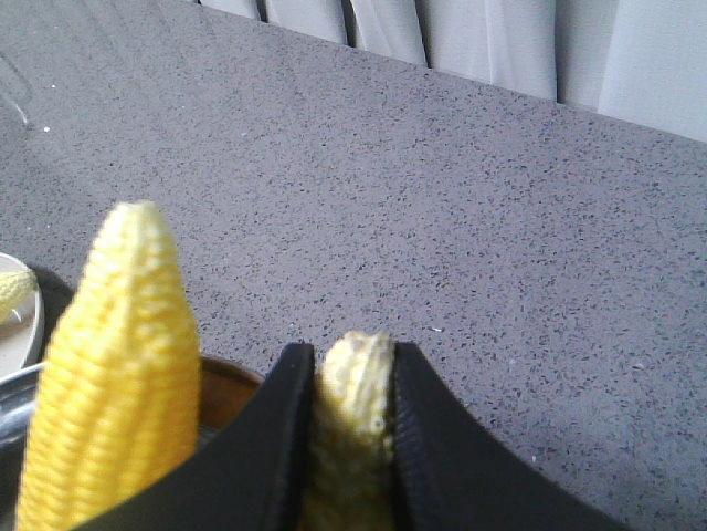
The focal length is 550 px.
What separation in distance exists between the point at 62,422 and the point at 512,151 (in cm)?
32.1

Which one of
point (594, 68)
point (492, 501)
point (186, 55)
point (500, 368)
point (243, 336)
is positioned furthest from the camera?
point (186, 55)

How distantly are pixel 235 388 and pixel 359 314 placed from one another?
0.12 meters

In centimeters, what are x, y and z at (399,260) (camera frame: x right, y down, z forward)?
(2.5, 0.7, 34.2)

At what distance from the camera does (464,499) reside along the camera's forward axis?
64 mm

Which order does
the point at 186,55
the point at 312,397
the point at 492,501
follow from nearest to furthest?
the point at 492,501 < the point at 312,397 < the point at 186,55

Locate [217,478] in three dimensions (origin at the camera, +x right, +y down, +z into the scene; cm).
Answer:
(-1.8, 2.8, 6.8)

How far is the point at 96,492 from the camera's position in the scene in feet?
0.40

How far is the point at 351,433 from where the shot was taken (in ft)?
0.32

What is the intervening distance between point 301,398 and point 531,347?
22.2cm

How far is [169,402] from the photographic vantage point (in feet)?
0.40

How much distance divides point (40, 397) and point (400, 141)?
12.52 inches

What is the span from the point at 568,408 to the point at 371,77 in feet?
1.00

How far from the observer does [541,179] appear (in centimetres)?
35.2

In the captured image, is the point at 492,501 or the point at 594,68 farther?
the point at 594,68

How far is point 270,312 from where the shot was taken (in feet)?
1.12

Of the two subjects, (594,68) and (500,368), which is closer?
(500,368)

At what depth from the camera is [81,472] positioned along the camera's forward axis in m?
0.12

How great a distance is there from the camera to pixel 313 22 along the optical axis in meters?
0.51

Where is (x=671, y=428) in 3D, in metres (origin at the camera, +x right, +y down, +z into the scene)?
(0.140, 0.081, 0.250)

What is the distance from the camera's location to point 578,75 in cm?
37.2

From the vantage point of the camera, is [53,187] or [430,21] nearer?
[430,21]

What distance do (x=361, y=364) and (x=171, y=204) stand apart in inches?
14.01
